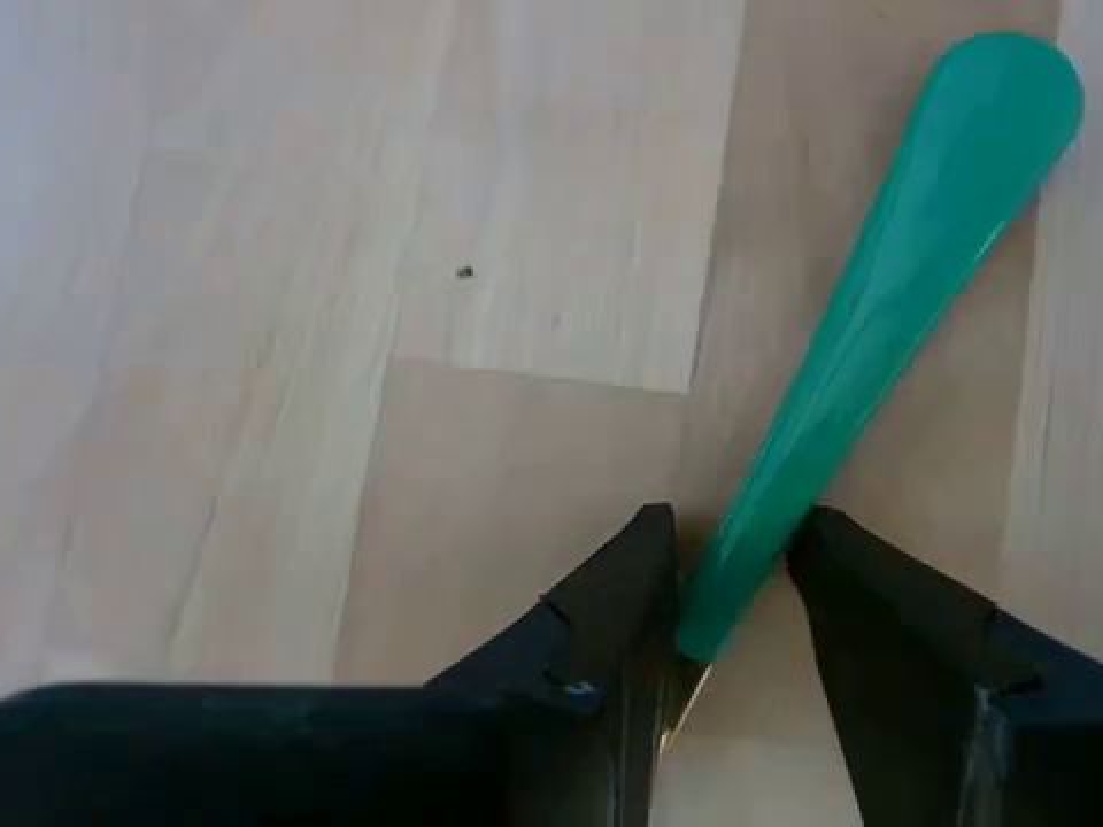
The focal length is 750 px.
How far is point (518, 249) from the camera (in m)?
0.113
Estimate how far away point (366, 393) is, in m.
0.114
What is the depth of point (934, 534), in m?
0.109
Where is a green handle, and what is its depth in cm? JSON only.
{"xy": [897, 276], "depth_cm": 10.6}
